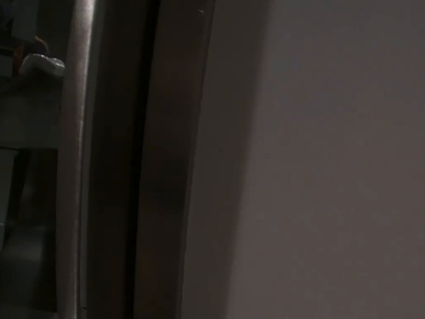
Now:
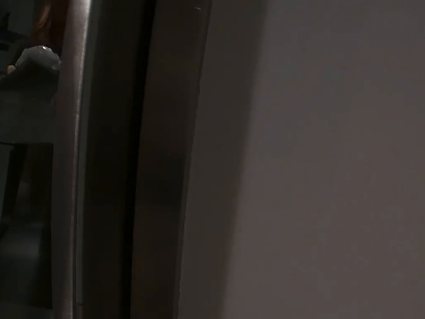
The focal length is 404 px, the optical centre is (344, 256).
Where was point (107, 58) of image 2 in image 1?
[110, 65]
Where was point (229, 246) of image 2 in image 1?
[232, 250]
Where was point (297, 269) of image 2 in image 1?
[299, 272]
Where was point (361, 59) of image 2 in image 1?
[362, 64]
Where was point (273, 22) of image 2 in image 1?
[275, 27]
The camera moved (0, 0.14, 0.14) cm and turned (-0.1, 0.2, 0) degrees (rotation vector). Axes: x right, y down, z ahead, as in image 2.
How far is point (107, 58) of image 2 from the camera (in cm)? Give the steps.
Same point in image 1: (110, 65)
Lens distortion: too large to triangulate
Depth ≈ 13.8 cm
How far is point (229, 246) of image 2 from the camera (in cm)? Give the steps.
Same point in image 1: (232, 250)
Lens distortion: small
Corrected for the turn = (232, 250) rotated by (0.1, -0.2, 0) degrees = (230, 249)
Disparity in y = 249 − 246 = 3 px, too small to triangulate
Depth ≈ 21.3 cm
